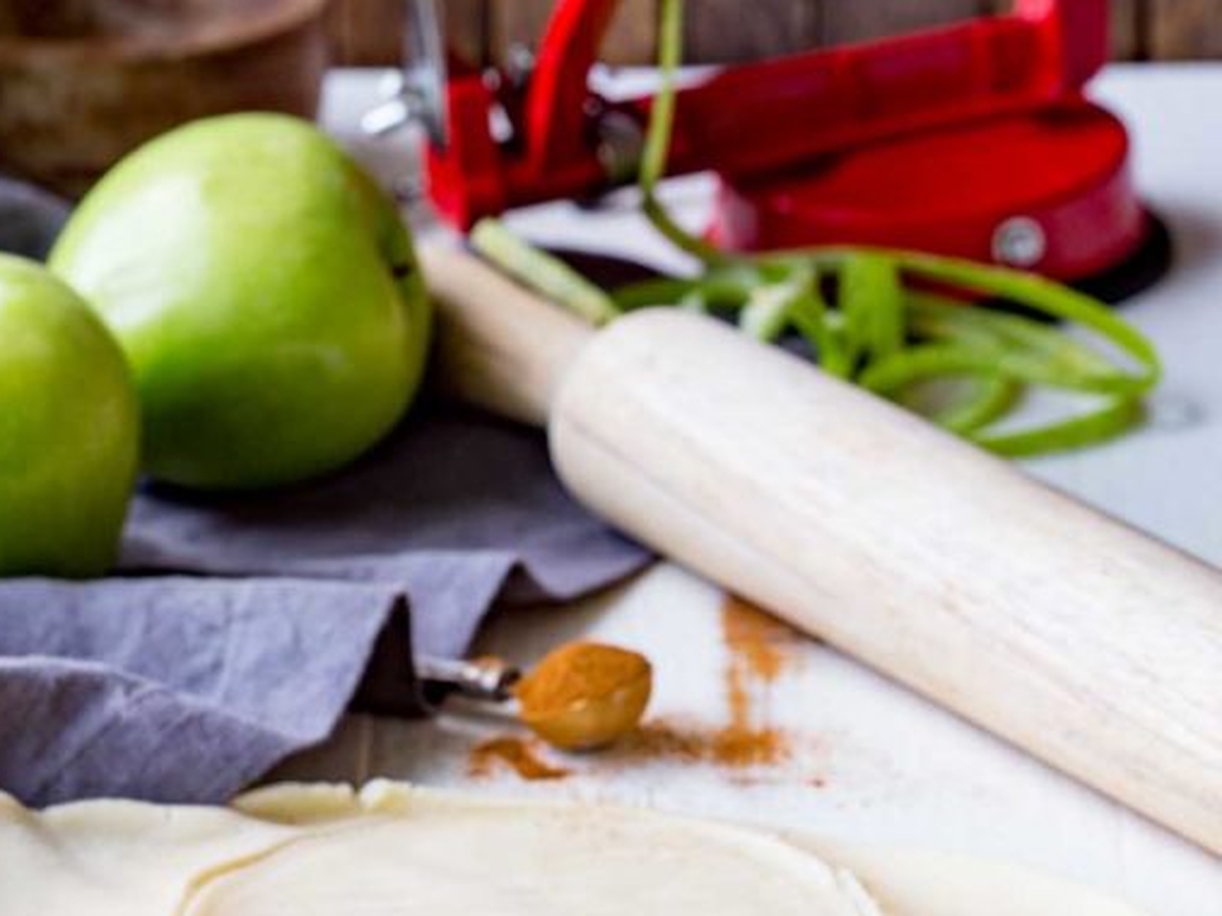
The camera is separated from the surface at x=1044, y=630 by 38 inches.
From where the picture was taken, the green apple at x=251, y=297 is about 43 inches away.
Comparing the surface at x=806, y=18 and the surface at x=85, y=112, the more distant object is the surface at x=806, y=18.
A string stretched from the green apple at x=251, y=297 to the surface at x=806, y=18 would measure 15 inches.
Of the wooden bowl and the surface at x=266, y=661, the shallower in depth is the surface at x=266, y=661.
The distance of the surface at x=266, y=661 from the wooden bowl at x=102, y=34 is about 15 inches.
